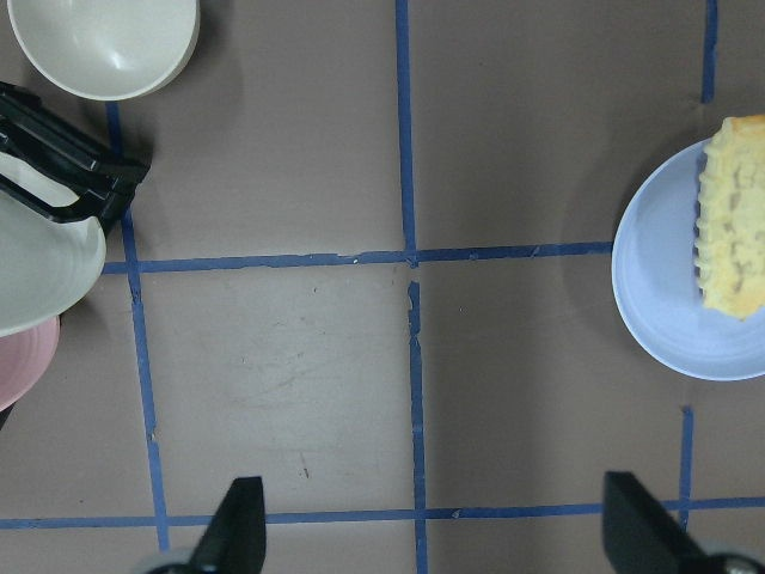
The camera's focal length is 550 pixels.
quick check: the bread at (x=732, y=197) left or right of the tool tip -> From what I can see, right.
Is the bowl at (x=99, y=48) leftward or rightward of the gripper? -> Going by the photo, left.
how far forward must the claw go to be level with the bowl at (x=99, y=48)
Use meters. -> 0.306 m ahead.
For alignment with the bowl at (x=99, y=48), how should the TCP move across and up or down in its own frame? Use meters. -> It's 0.243 m left and 0.216 m up in the gripper's frame.
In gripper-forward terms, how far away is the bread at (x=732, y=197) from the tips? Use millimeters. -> Around 282 mm to go.
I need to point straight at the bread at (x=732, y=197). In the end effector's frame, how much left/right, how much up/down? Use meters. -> Shift 0.253 m right and 0.097 m up.
